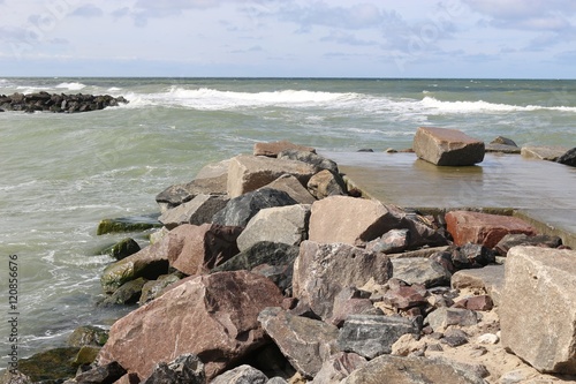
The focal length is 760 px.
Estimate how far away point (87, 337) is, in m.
5.250
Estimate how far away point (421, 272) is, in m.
4.449
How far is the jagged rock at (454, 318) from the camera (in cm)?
365.8
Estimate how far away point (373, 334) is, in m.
3.611
